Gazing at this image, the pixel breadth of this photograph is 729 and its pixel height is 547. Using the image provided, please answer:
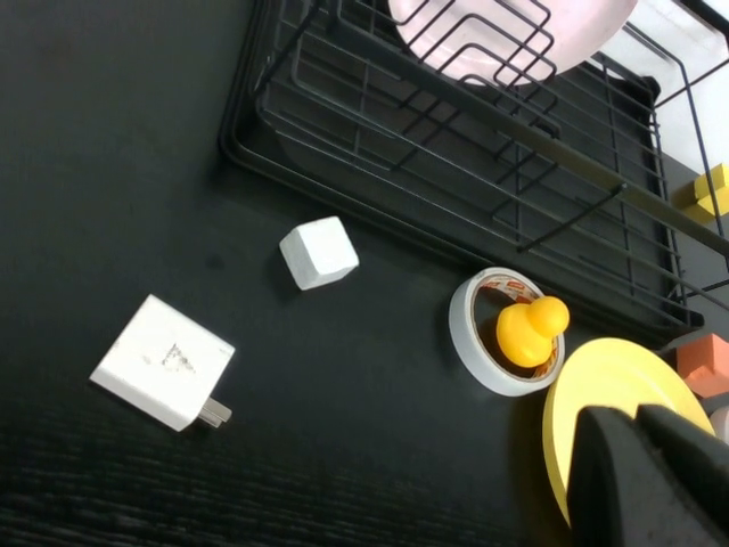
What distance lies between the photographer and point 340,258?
43.4 cm

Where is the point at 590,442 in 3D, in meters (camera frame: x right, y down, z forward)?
(0.034, 0.023, 0.102)

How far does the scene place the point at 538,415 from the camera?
1.639ft

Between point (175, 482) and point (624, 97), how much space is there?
612 mm

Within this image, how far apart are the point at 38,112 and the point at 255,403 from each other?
21.0 cm

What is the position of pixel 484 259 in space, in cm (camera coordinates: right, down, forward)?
(9.4, -1.8, 52.2)

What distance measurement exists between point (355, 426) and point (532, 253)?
222 millimetres

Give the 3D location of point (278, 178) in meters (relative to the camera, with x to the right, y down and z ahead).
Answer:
(-0.056, -0.071, 0.466)

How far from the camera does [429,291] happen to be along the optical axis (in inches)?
19.63

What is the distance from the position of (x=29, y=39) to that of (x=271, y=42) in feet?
0.509

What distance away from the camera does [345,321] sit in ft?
1.468

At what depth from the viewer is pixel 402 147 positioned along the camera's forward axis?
53.3 centimetres

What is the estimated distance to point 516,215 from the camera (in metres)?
0.560

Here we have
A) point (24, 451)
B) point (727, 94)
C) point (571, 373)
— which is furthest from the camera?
point (727, 94)

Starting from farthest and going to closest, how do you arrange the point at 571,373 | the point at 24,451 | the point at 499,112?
the point at 571,373
the point at 499,112
the point at 24,451

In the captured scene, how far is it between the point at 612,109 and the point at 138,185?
504 millimetres

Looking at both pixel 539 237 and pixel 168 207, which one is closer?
pixel 168 207

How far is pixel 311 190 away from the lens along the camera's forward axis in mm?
473

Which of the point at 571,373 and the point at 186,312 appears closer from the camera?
the point at 186,312

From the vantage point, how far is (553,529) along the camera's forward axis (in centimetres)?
46.0

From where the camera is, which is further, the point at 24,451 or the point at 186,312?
the point at 186,312

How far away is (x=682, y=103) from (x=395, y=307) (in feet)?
1.538

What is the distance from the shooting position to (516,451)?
1.554ft
